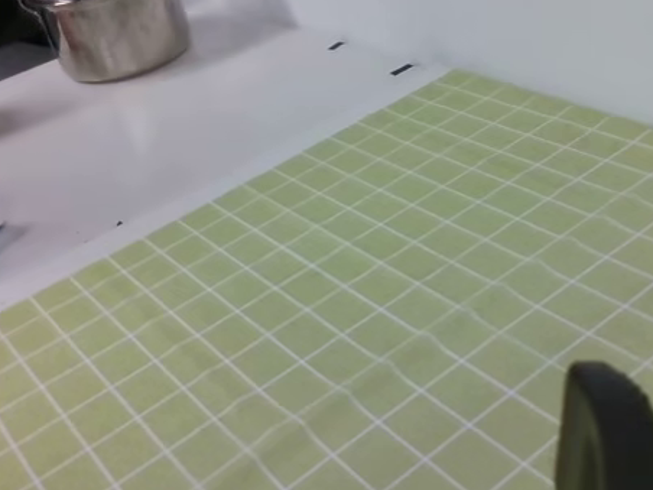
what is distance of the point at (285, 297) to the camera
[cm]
Looks like 72.2 cm.

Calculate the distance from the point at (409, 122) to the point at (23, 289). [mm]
Just about 425 mm.

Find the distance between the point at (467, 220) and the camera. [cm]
76.2 cm or so.

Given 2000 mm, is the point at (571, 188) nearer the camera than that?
Yes

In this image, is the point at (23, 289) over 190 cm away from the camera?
No

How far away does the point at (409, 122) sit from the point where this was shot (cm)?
It's 94.0 cm away.

